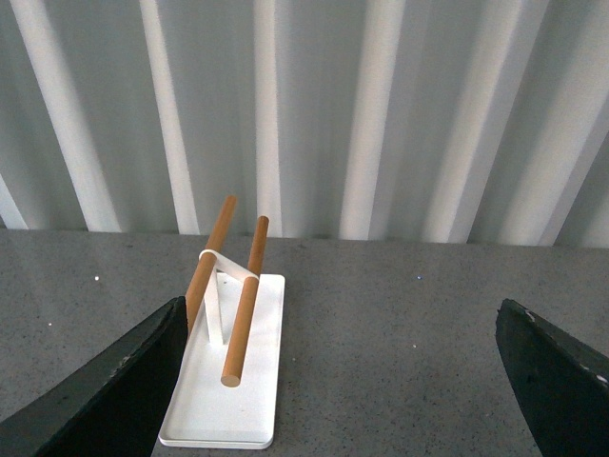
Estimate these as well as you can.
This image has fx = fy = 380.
How far should you strafe to line up with the white tray at <210, 414>? I need it in centimetres.
Answer: Left 10.2 centimeters
Vertically, in the gripper's view, how far is the white tray at <210, 414> from the jaws' center line? I need it in centimetres.
Answer: Down 27.4 centimeters
how far is the white tray at <210, 414> in front of gripper along the direction its pointing
I need it in centimetres.
Answer: 15.8 centimeters
